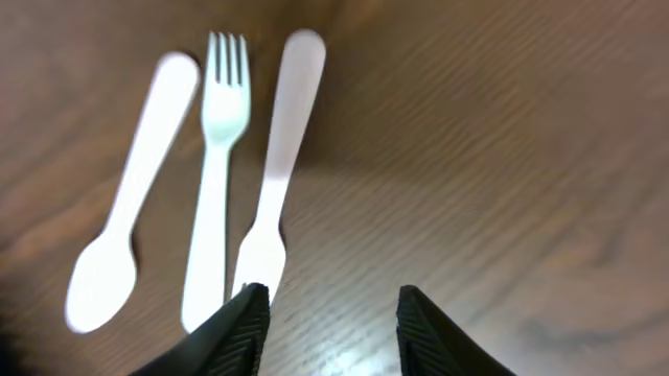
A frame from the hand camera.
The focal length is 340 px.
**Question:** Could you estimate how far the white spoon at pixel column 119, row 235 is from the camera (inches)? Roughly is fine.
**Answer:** 8 inches

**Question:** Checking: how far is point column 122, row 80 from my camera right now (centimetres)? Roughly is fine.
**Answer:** 19 centimetres

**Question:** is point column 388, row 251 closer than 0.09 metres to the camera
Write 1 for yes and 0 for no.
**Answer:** 0

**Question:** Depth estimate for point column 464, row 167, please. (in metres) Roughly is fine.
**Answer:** 0.18 metres

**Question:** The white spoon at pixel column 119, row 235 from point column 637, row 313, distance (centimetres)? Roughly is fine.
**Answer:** 28 centimetres

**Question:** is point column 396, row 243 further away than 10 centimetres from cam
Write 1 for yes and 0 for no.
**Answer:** 1

